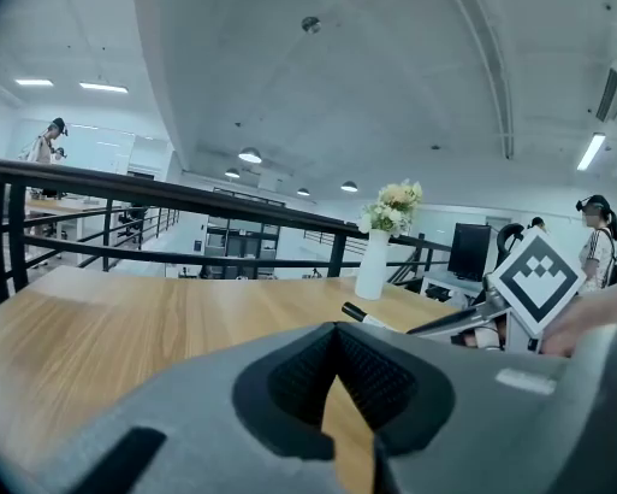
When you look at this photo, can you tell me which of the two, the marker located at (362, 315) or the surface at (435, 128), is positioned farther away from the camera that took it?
The surface at (435, 128)
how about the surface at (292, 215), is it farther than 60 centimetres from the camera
Yep
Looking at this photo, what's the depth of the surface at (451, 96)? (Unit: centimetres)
Around 182.6 centimetres
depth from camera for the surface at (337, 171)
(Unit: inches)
Around 224.4 inches
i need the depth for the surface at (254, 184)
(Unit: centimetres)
Around 624.1 centimetres
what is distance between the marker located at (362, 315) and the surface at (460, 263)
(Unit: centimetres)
Around 164.6 centimetres
